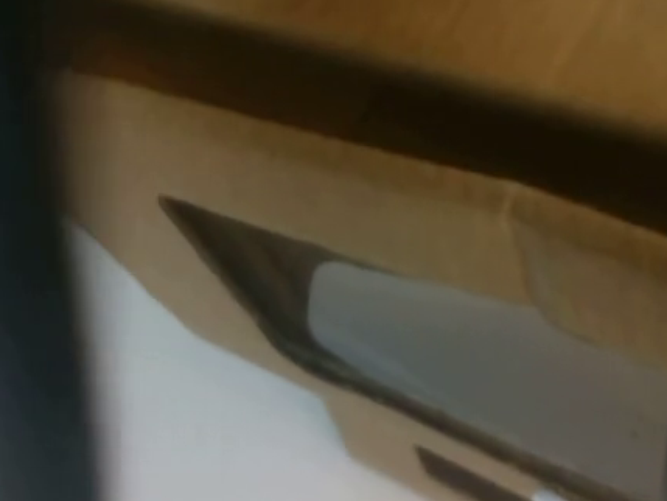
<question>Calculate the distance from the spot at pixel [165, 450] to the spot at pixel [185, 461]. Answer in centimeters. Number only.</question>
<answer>1.4</answer>
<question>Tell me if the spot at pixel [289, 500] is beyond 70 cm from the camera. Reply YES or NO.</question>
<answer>NO</answer>
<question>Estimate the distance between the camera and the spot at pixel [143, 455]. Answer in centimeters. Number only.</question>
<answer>47.8</answer>
